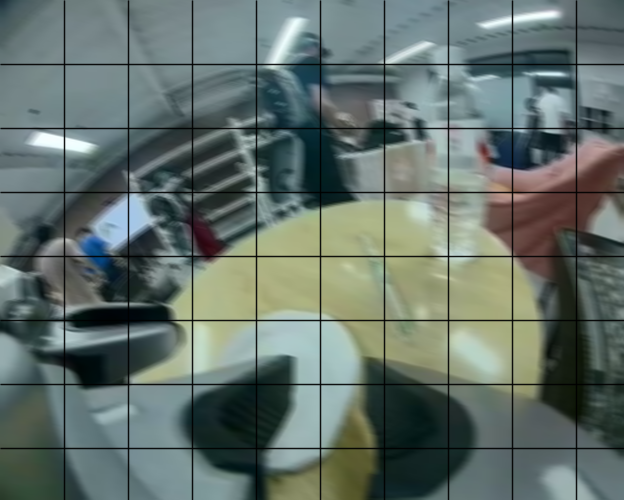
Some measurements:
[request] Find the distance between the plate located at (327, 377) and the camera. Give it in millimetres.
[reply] 127
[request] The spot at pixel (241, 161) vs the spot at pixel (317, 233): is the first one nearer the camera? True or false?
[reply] False
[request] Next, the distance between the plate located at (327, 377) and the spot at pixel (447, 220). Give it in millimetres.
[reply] 198
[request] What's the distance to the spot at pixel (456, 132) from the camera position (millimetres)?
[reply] 127
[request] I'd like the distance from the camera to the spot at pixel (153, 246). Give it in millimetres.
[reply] 3600
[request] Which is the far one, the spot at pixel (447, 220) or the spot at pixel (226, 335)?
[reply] spot at pixel (226, 335)
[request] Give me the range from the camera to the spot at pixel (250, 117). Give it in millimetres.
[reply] 3755
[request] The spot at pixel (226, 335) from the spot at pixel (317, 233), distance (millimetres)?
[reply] 260
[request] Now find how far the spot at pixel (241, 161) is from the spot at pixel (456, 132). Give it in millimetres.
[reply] 4286
